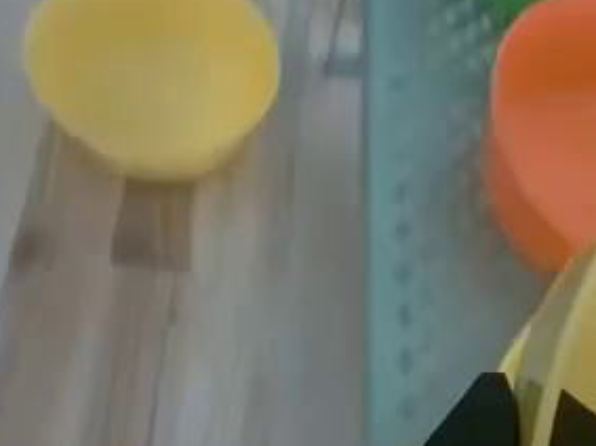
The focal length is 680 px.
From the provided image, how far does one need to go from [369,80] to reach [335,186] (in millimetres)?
138

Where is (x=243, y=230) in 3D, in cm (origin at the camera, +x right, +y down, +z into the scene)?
(-2.8, 0.5, 38.8)

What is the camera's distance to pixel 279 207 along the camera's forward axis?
0.396m

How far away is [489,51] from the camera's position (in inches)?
11.29

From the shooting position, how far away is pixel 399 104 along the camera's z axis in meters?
0.269

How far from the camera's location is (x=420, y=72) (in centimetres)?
27.7

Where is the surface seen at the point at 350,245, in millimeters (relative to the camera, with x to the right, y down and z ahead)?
(31, 13, 391)

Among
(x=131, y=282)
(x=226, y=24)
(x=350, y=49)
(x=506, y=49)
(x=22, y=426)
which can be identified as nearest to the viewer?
(x=506, y=49)

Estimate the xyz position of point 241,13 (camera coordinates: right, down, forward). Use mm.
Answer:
(-28, -112, 397)

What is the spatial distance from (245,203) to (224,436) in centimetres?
12.8

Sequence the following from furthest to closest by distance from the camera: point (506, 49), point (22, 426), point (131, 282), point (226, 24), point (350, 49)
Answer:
point (350, 49), point (226, 24), point (131, 282), point (22, 426), point (506, 49)

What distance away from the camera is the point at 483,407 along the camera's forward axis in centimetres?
8.6

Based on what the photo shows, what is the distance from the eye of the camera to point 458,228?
249mm

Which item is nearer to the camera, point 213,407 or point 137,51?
point 213,407

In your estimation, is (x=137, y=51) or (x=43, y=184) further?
(x=137, y=51)

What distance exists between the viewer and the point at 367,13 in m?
0.289

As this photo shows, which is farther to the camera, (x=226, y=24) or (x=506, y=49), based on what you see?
(x=226, y=24)

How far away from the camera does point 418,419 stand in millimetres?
216

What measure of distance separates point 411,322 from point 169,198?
0.648 ft

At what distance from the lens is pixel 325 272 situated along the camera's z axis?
1.256ft

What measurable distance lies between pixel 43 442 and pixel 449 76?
243 mm

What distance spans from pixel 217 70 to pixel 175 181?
0.242 feet

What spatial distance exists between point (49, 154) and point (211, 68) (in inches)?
3.92
